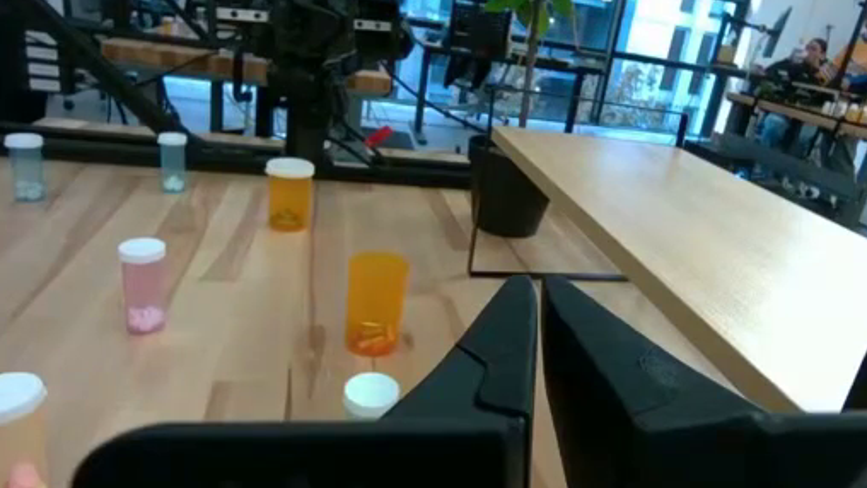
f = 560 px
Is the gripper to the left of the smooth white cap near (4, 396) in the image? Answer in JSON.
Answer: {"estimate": false}
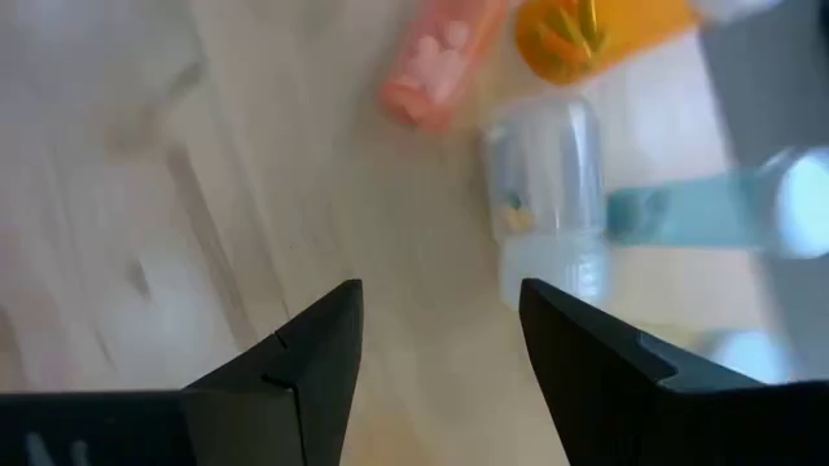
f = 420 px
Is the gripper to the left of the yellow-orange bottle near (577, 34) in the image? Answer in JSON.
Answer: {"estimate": true}
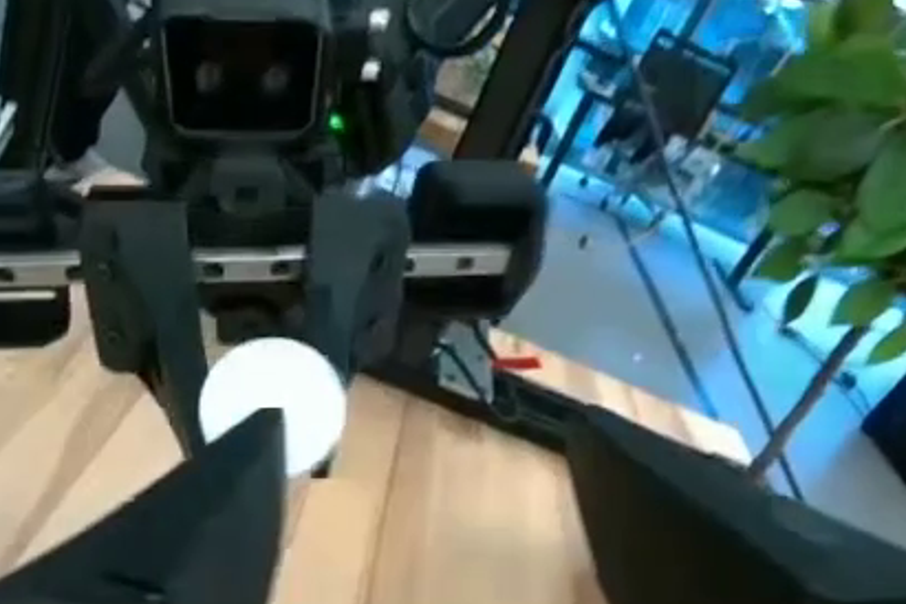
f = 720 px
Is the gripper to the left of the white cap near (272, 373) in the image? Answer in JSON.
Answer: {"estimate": false}
